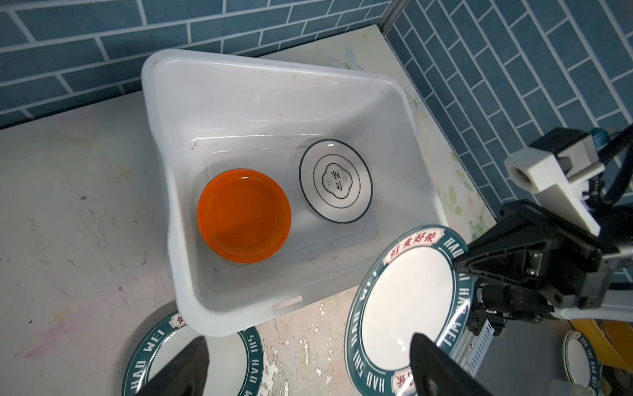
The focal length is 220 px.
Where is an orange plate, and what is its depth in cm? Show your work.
Pixel: (245, 216)
Edge pixels: (197, 216), (291, 216)
Span in the image = 291 - 197 = 94 px
True span ≈ 15.0 cm
Distance = focal length · true span / span in the image = 220 · 15.0 / 94 = 35.1 cm
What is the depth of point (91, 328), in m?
0.29
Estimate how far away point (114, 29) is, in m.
0.30
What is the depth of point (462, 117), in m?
0.71
